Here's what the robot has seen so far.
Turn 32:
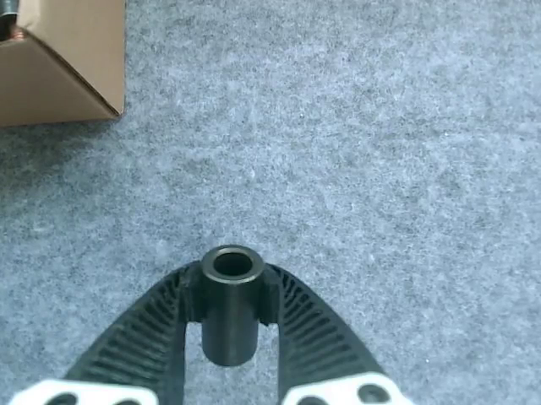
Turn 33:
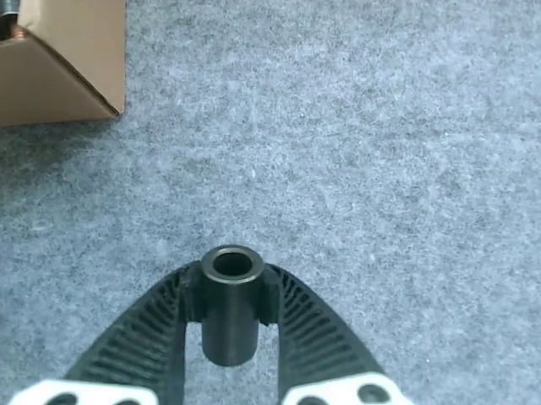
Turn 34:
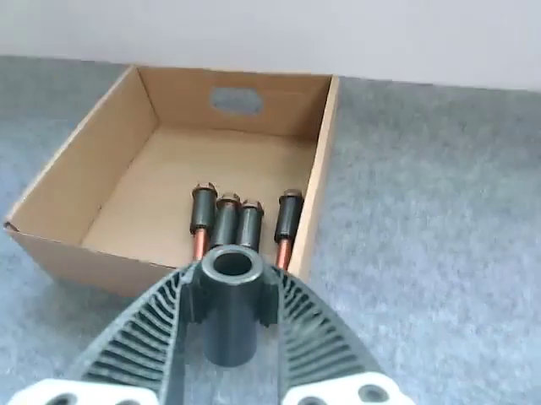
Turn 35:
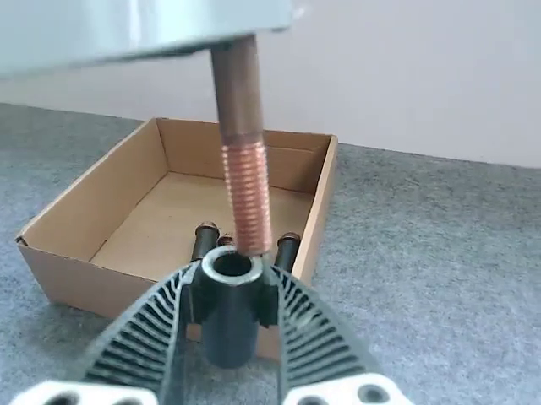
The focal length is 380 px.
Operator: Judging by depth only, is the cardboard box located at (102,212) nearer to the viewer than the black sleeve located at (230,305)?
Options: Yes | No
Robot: No
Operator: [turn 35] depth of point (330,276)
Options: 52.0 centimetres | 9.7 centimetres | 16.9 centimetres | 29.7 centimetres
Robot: 29.7 centimetres
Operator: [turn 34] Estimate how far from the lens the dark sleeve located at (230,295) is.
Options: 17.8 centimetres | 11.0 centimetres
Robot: 11.0 centimetres
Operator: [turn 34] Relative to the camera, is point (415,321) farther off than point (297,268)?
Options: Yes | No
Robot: Yes
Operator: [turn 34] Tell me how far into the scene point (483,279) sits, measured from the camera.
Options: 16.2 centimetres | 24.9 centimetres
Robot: 24.9 centimetres
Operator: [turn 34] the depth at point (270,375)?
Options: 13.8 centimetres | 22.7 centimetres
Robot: 22.7 centimetres
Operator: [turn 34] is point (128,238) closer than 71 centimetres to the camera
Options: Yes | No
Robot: Yes
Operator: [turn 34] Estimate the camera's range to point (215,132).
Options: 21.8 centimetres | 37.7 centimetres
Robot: 37.7 centimetres
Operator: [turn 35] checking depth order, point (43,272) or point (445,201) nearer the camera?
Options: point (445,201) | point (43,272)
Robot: point (43,272)
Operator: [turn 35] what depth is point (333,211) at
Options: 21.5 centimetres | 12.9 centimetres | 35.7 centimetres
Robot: 35.7 centimetres
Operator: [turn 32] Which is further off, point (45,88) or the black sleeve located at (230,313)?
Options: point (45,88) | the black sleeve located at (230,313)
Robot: point (45,88)
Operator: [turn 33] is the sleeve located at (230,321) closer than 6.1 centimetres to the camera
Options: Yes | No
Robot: No
